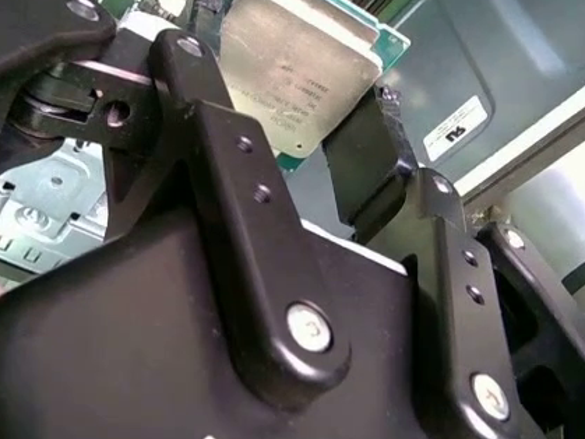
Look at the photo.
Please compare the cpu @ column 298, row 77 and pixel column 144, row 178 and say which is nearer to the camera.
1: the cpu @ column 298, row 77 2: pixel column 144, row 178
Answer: 2
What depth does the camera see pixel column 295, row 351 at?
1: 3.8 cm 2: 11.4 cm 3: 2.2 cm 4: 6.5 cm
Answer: 4
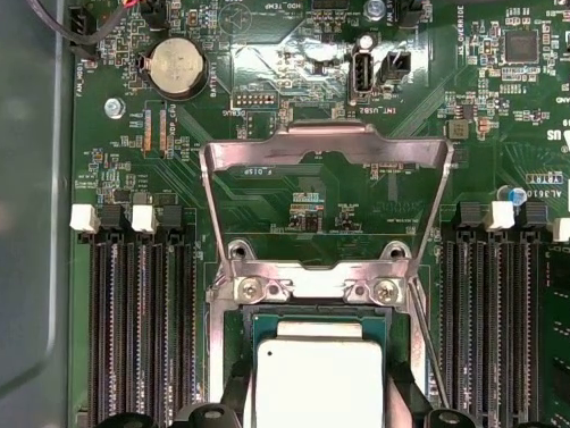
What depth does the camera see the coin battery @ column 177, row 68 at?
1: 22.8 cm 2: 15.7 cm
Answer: 2
